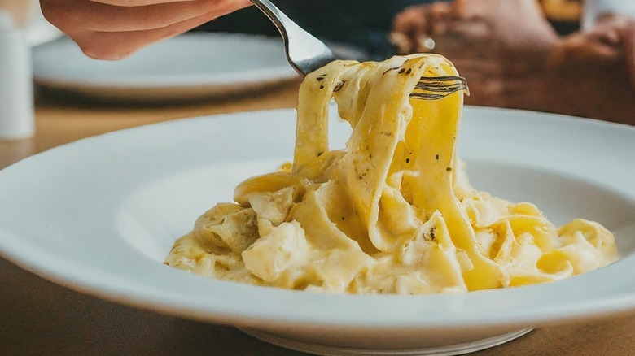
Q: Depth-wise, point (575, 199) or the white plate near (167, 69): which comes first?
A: Point (575, 199)
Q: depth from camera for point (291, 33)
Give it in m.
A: 0.563 metres
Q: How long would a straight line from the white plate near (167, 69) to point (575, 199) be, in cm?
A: 45.5 centimetres
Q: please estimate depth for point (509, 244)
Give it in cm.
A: 53.8 centimetres
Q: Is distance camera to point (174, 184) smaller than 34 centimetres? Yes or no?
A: No
